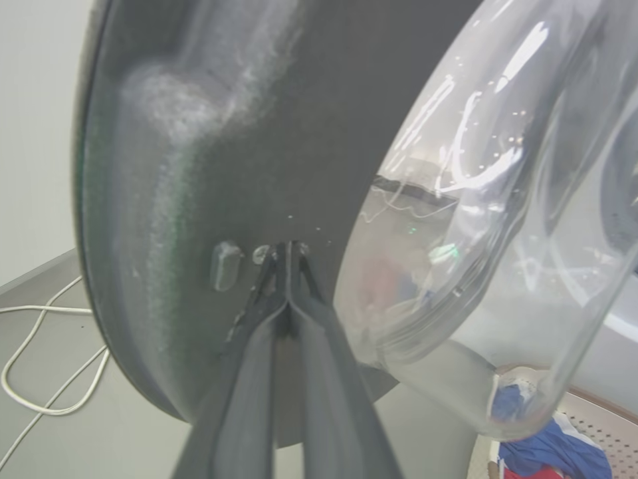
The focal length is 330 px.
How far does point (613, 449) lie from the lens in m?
0.49

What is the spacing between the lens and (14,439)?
508mm

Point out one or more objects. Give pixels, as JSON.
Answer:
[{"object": "door", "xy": [199, 167]}]

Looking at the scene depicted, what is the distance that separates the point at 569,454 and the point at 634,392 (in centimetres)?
15.2

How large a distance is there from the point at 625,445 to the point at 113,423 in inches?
31.72

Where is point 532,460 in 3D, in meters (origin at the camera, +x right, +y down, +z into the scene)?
(0.300, 0.311, 0.464)

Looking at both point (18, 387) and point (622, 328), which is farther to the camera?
point (18, 387)

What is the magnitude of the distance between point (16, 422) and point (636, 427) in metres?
0.99

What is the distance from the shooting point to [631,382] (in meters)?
0.50

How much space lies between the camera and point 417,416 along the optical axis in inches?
23.30

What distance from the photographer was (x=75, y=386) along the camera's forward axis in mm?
583

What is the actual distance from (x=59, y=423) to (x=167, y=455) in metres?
0.21

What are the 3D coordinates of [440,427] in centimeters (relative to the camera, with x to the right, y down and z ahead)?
(21.0, 32.7, 57.8)

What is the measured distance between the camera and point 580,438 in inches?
19.44

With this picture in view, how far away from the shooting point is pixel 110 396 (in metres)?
0.57

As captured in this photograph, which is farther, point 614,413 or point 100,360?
point 100,360

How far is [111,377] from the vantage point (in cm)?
59.8
